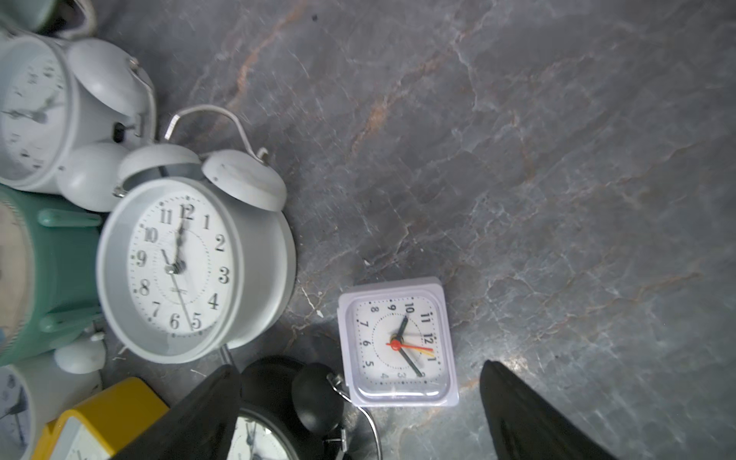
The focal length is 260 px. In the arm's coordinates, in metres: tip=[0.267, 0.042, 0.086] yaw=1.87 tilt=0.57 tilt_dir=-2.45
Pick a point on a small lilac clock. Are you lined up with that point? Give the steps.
Small lilac clock: pixel (396, 342)
Where the gripper would land: (384, 329)
Gap right in the picture ≈ 0.007 m
Gap up in the picture ≈ -0.004 m
Picture right, in the arm's axes = (cos(yaw), sin(yaw)) = (cos(1.87), sin(1.87)) = (-0.295, 0.956)
Picture up, in the arm's axes = (-sin(yaw), cos(yaw)) = (-0.956, -0.295)
Move = gap right * picture right + gap up * picture up = 0.007 * (-0.295, 0.956) + (-0.004) * (-0.956, -0.295) = (0.002, 0.008) m
New position = tip + move = (0.267, 0.042) + (0.002, 0.008) = (0.269, 0.050) m
Length of the move = sqrt(0.002^2 + 0.008^2) = 0.008 m
Lined up (within 0.02 m)? 0.008 < 0.02, so yes
